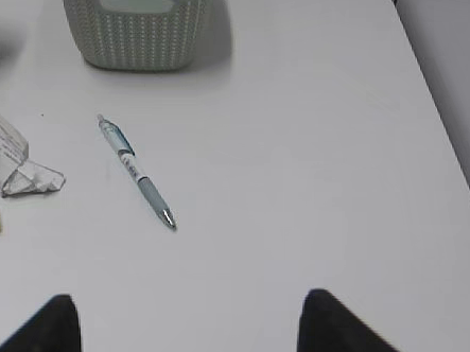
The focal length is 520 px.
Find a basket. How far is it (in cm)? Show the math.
Pixel: (138, 30)
Edge pixels: (70, 29), (203, 29)
Size in the image = 203 - 70 = 133 px
Physical size ≈ 12.9 cm
Depth = focal length · physical size / size in the image = 520 · 12.9 / 133 = 50.4 cm
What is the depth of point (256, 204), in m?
0.44
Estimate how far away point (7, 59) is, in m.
0.54
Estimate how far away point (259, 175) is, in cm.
46.5
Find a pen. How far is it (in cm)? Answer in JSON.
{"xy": [112, 132], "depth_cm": 47.9}
